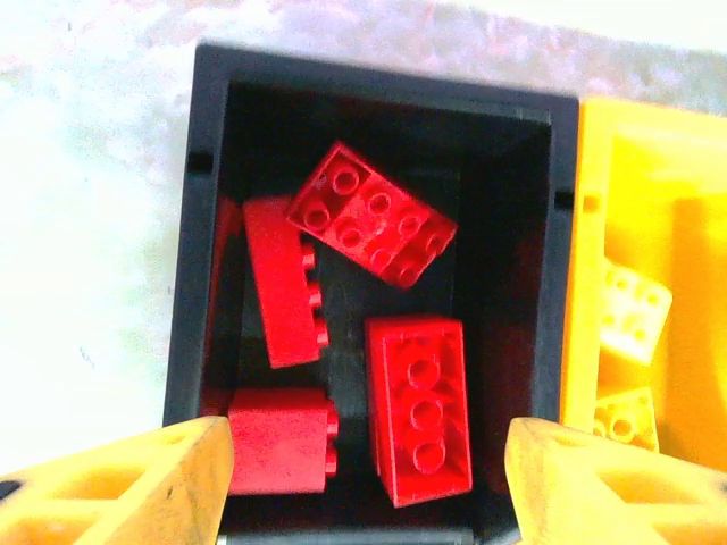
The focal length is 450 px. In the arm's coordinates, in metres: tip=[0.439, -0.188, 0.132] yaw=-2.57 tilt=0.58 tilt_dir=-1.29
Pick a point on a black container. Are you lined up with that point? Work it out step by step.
Black container: at (193, 284)
Spot straight below the gripper: (324, 346)
Offset right in the image ≈ -0.044 m
Offset up in the image ≈ 0.027 m
Image right, in the arm's axes = (cos(yaw), sin(yaw)) = (cos(-2.57), sin(-2.57)) = (-0.841, -0.541)
Image up, in the arm's axes = (-sin(yaw), cos(yaw)) = (0.541, -0.841)
Move = offset right · image right + offset up · image up = -0.044 · (-0.841, -0.541) + 0.027 · (0.541, -0.841) = (0.052, 0.001) m
Goal = tip + move = (0.439, -0.188) + (0.052, 0.001) = (0.491, -0.187) m
Length of the move = √(0.052² + 0.001²) = 0.052 m
Lined up (within 0.02 m)? 0.052 ≥ 0.02, so no
